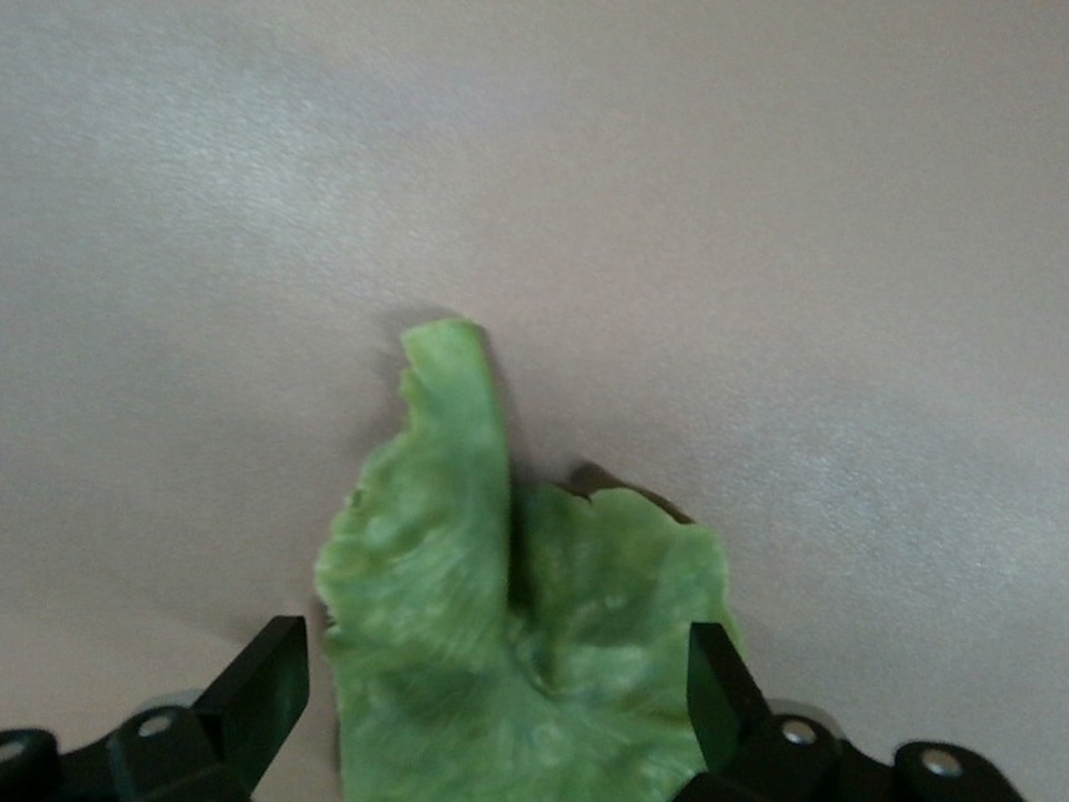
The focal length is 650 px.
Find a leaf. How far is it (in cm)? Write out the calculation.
Position in the image: (516, 635)
Endpoints: (318, 560), (722, 560)
Size in the image = 722 - 318 = 404 px
Physical size: about 9.2 cm
Distance = focal length * physical size / size in the image = 650 * 9.2 / 404 = 14.8 cm
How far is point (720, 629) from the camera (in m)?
0.14
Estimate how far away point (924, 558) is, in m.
0.16
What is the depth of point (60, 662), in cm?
15.8
